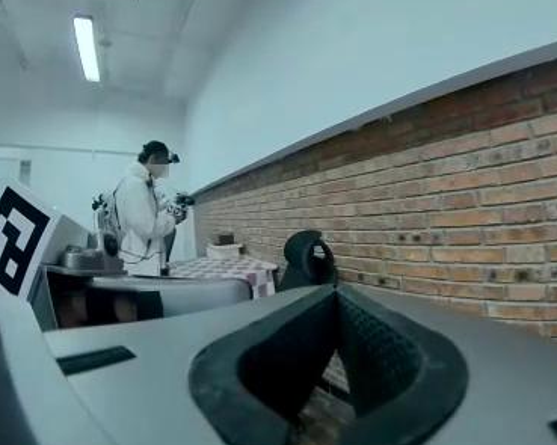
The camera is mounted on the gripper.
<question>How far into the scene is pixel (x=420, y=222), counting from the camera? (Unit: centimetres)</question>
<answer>~68.5cm</answer>
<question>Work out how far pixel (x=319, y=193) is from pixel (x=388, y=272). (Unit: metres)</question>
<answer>~0.510m</answer>
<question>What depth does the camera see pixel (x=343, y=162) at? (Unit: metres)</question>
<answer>~0.963m</answer>
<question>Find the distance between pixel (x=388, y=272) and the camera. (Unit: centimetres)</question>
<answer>~82.4cm</answer>
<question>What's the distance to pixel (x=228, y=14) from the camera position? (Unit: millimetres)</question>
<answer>~1795mm</answer>
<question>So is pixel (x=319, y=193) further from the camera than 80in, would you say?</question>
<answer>No</answer>
